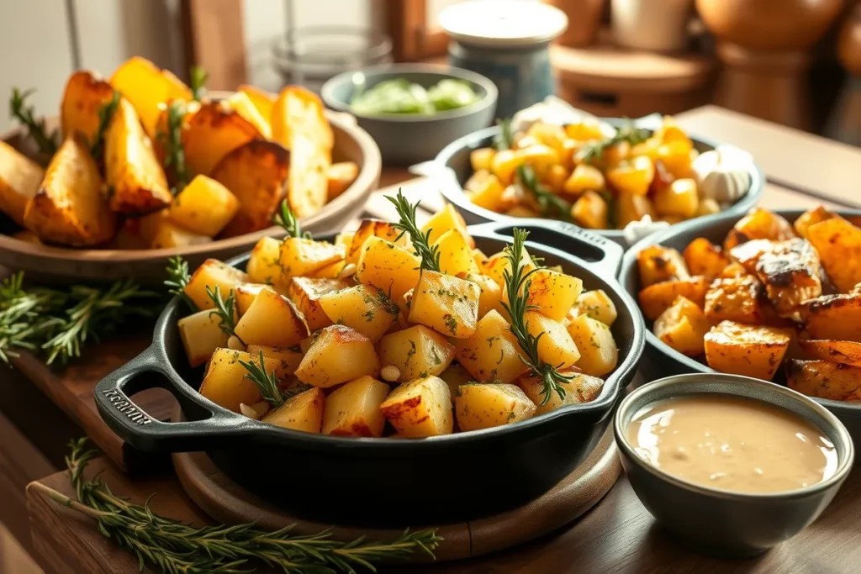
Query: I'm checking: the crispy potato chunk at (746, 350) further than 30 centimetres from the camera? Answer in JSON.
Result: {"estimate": true}
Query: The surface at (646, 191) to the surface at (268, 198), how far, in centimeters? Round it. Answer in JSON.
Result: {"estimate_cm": 28}
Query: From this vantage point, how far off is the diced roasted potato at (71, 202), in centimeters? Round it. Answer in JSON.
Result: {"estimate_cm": 93}
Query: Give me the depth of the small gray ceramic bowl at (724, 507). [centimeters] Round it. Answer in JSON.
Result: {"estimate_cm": 71}
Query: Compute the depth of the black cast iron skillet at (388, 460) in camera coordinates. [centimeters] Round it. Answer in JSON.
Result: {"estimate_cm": 72}
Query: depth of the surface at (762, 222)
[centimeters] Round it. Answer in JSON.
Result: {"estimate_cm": 95}
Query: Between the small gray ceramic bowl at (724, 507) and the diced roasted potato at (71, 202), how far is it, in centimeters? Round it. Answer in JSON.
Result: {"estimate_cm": 45}
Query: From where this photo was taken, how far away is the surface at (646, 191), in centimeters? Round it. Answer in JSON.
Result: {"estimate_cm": 107}
